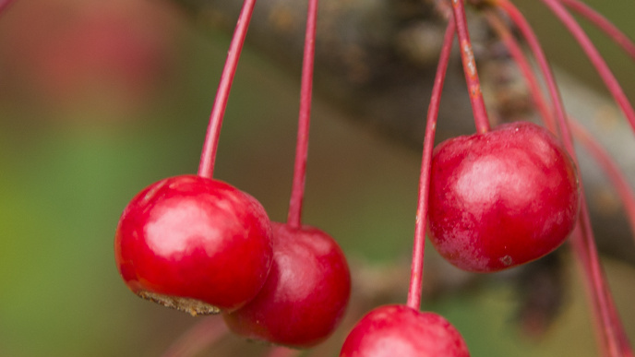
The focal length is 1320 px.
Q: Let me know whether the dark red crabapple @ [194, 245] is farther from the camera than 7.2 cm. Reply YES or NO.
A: YES
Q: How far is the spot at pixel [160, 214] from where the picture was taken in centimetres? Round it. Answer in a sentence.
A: The spot at pixel [160, 214] has a depth from the camera of 9 cm.
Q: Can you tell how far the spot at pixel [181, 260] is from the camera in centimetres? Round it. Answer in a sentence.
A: The spot at pixel [181, 260] is at a depth of 9 cm.
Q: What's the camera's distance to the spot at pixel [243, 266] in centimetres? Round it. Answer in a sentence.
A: Looking through the camera, the spot at pixel [243, 266] is about 10 cm away.
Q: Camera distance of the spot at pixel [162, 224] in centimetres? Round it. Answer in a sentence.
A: The depth at the spot at pixel [162, 224] is 9 cm.
